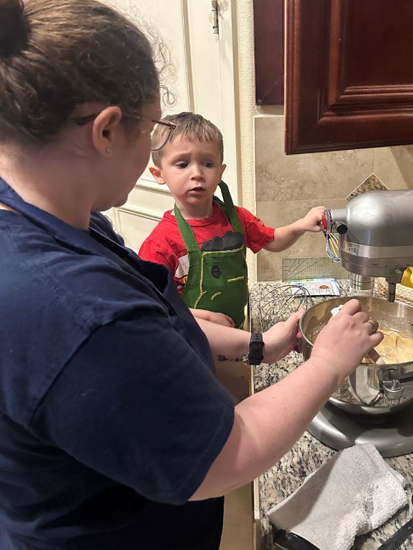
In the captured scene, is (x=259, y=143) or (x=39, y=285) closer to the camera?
(x=39, y=285)

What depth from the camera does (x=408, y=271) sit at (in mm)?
1043

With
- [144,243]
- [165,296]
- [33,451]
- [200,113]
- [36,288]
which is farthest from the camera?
[200,113]

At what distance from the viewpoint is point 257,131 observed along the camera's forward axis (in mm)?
1215

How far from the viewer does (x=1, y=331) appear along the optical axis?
36 centimetres

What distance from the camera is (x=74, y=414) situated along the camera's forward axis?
1.13 feet

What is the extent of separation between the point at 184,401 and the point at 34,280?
0.16 meters

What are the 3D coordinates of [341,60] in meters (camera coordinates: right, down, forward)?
(0.24, -0.37, 0.75)

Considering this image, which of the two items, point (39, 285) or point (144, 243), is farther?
point (144, 243)

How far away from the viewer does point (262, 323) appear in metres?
1.15

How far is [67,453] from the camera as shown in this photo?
1.40 feet

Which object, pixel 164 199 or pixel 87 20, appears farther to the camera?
pixel 164 199

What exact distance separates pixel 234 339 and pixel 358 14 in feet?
1.97

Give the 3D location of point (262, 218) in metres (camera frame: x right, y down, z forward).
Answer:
(0.17, -0.17, 1.31)

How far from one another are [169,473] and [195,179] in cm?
83

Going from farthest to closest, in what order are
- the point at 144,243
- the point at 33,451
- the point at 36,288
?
the point at 144,243
the point at 33,451
the point at 36,288

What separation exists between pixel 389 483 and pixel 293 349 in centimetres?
30

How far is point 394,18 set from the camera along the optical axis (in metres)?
0.73

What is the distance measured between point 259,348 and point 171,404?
0.46 metres

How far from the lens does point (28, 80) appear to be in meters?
0.37

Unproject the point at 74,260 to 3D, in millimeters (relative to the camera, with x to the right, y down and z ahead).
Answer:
(-116, -12, 377)

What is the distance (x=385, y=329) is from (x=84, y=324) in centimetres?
70

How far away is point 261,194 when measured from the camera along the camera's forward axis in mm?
1275
